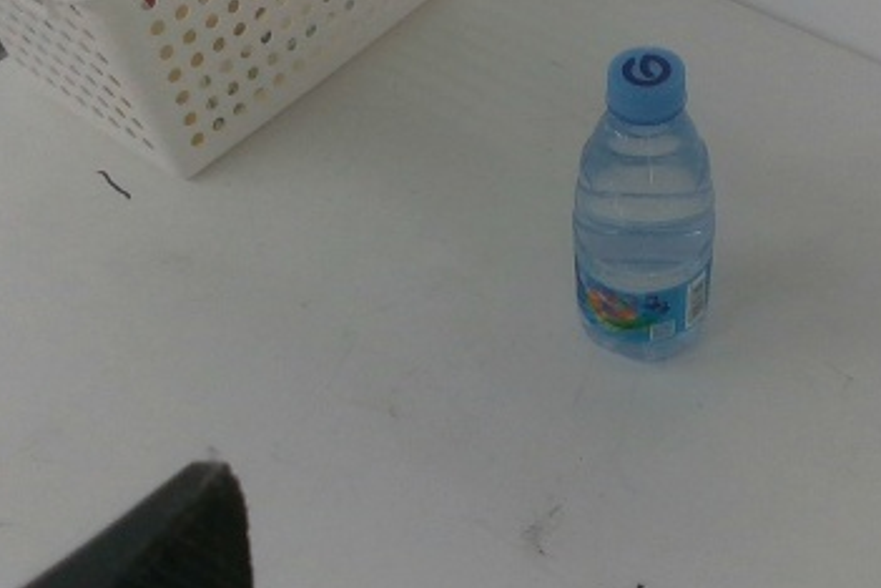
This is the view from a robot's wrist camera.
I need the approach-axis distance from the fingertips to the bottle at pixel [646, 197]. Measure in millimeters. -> 347 millimeters.
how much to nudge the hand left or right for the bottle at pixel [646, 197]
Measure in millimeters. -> Right by 41 millimeters.
